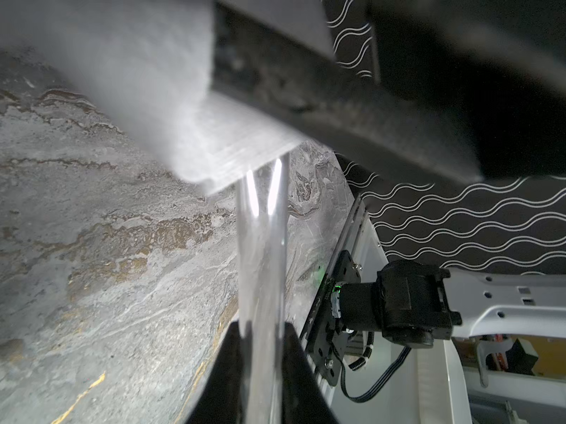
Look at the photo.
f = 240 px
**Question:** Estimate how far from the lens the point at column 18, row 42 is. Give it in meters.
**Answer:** 0.138m.

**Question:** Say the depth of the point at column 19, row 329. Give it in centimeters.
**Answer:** 12.0cm.

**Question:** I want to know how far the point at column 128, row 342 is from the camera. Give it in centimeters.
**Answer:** 16.0cm.

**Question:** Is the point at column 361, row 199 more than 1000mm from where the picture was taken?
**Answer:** No.

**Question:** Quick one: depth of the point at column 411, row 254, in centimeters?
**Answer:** 63.8cm.

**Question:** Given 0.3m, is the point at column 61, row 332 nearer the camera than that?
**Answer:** Yes.

